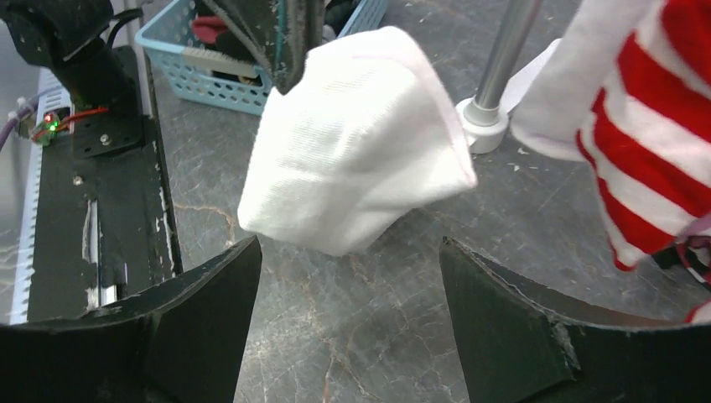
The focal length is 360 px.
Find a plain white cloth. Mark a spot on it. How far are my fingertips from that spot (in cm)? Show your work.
Where the fingertips would meet: pixel (349, 243), depth ≈ 15.0 cm
Plain white cloth: pixel (361, 155), depth ≈ 14.0 cm
Ahead = object depth − fingertip depth = 14.0 − 15.0 = -1.0 cm
Right of the fingertips ≈ 0.5 cm
Down from the fingertips ≈ -3.5 cm
Distance = √(ahead² + right² + down²) = √((-1.0)² + 0.5² + (-3.5)²) = 3.7 cm
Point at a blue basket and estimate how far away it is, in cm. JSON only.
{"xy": [208, 88], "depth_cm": 40.0}
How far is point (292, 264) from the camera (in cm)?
31.3
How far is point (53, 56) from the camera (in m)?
0.34
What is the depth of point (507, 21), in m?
0.29
